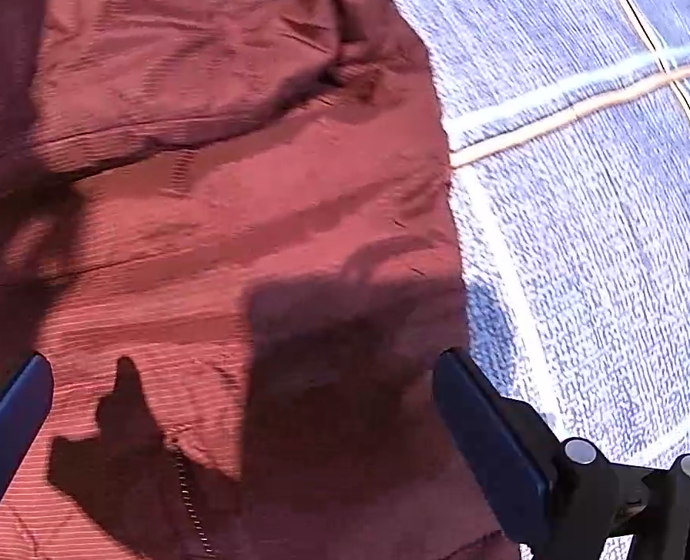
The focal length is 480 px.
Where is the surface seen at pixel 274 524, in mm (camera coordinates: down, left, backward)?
(87, 20, -152)

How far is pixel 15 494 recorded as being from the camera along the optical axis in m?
0.15

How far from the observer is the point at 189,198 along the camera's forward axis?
6.22 inches

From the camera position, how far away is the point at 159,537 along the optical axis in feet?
0.49

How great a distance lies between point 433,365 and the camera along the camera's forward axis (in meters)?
0.16

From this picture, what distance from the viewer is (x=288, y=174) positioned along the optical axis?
160 millimetres

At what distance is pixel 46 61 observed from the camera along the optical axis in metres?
0.14

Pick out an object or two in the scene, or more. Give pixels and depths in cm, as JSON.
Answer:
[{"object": "blue checked cover", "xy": [627, 118], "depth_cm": 18.5}]

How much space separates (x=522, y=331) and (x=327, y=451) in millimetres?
88

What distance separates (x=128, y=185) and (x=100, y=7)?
0.233 ft

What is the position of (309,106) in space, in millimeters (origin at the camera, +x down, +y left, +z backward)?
(-63, 11, -164)

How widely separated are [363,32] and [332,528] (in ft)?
0.59

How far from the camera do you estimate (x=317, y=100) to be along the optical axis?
0.541ft

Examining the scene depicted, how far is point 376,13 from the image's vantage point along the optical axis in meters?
0.16

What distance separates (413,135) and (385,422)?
10.1 cm
